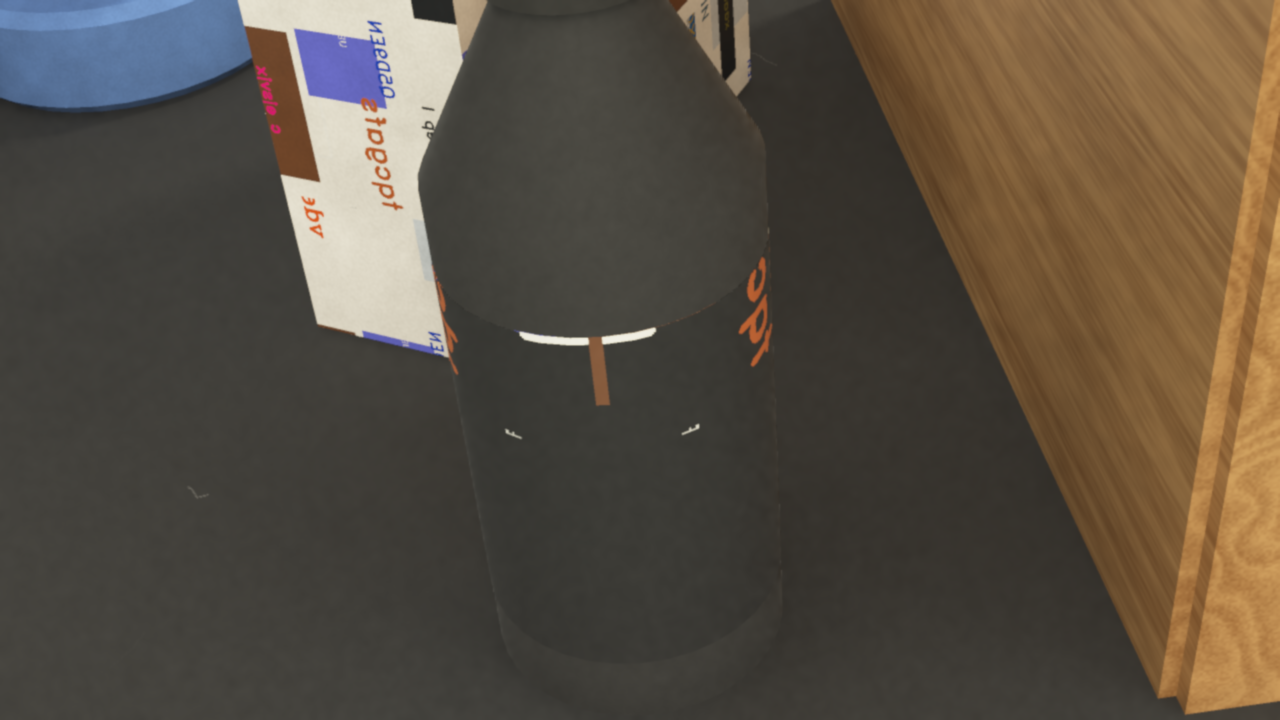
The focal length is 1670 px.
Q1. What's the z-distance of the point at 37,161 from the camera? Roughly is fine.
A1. about 0.51 meters

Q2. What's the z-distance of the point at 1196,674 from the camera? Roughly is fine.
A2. about 0.31 meters

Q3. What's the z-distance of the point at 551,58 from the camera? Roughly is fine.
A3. about 0.25 meters

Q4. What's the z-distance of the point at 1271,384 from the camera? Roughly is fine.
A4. about 0.27 meters

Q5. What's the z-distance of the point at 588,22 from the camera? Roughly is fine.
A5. about 0.25 meters

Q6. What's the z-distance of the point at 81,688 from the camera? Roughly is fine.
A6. about 0.34 meters

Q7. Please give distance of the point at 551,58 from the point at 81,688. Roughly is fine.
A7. about 0.17 meters

